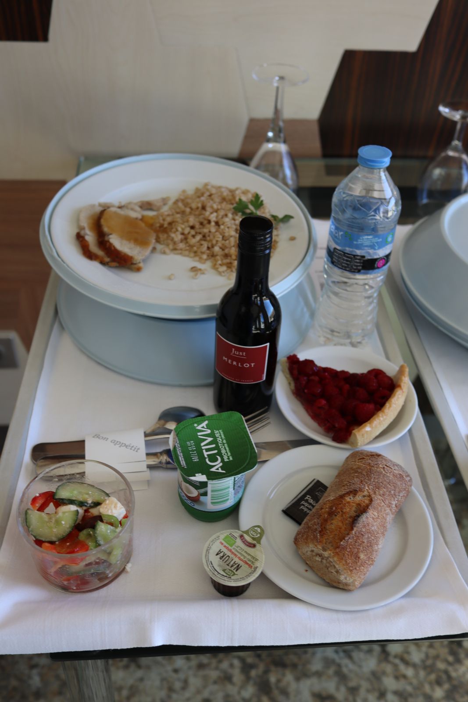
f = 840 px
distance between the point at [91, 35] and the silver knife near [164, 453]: 58.3 cm
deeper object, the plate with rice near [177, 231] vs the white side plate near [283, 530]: the plate with rice
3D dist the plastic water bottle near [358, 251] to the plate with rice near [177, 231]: 18.1 cm
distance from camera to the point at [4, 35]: 100.8 cm
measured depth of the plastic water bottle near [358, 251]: 73.9 cm
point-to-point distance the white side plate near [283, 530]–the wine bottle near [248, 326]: 16.0 cm
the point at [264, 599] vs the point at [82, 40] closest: the point at [264, 599]
